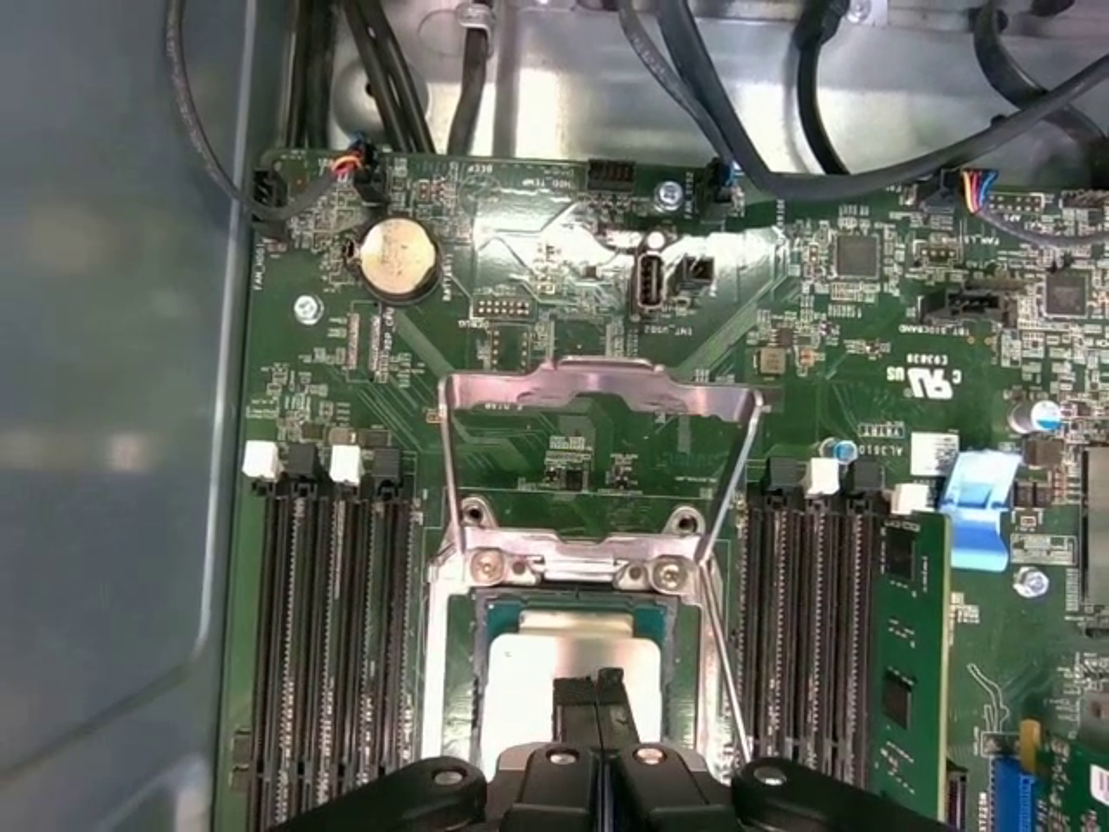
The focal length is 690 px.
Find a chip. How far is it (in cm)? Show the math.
Position in the image: (1068, 286)
Opposite edges: (1065, 269), (1065, 316)
Span in the image = 316 - 269 = 47 px
Actual span ≈ 1.3 cm
Depth = focal length * actual span / span in the image = 690 * 1.3 / 47 = 19.1 cm
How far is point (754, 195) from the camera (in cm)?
18.6
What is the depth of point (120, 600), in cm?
13.7
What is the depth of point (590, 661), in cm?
17.0
